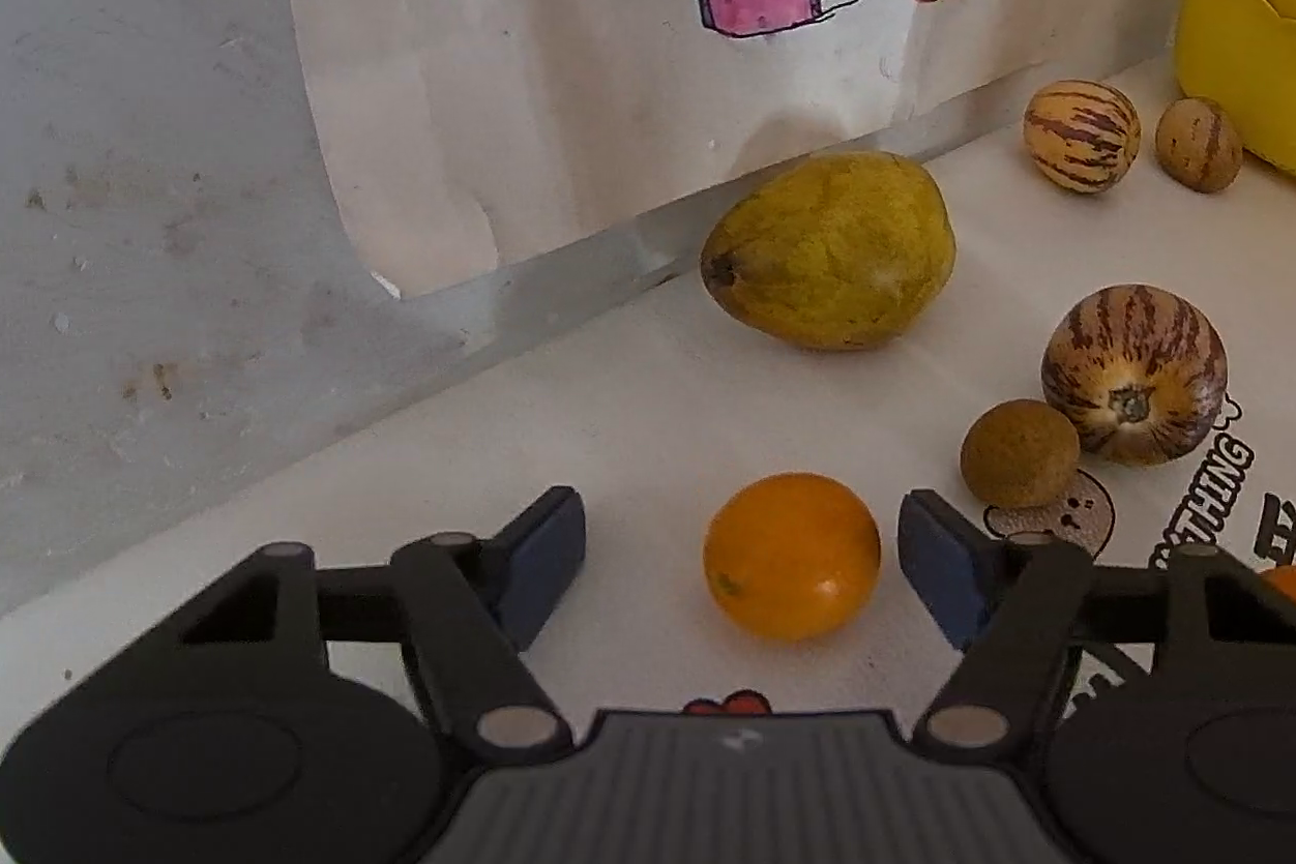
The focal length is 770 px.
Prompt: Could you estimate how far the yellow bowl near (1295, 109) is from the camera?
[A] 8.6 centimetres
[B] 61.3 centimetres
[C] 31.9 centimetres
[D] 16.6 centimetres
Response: C

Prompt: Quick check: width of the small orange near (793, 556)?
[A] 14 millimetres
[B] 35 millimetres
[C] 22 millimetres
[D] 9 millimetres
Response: B

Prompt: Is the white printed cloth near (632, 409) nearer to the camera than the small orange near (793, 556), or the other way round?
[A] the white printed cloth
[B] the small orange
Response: B

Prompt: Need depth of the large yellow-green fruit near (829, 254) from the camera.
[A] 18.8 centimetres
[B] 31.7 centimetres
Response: A

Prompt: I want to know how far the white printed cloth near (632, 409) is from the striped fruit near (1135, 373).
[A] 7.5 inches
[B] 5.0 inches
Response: B

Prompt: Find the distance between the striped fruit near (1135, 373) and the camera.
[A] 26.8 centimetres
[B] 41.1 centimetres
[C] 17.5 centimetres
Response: C

